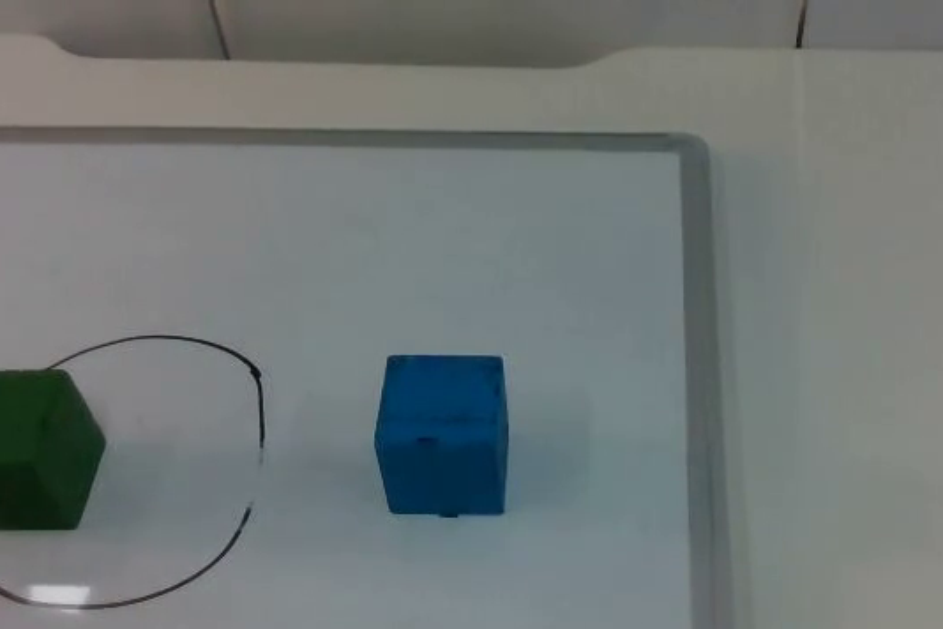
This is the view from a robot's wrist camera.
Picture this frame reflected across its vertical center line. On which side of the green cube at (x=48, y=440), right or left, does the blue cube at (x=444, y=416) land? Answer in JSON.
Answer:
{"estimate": "left"}
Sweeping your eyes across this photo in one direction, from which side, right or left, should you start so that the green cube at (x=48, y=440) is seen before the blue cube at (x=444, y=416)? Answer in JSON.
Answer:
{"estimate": "left"}
